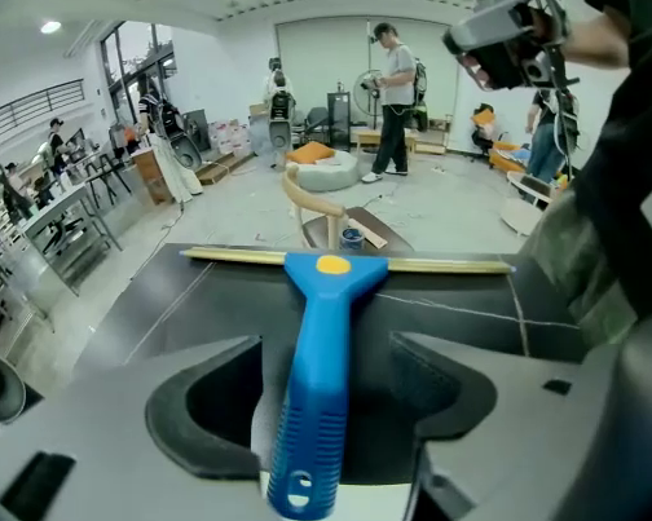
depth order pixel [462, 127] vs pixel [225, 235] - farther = Pixel [462, 127]
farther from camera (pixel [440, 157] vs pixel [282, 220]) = Pixel [440, 157]
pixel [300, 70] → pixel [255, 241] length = 3.50 m
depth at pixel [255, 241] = 1.42 m
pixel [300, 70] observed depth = 2.58 m
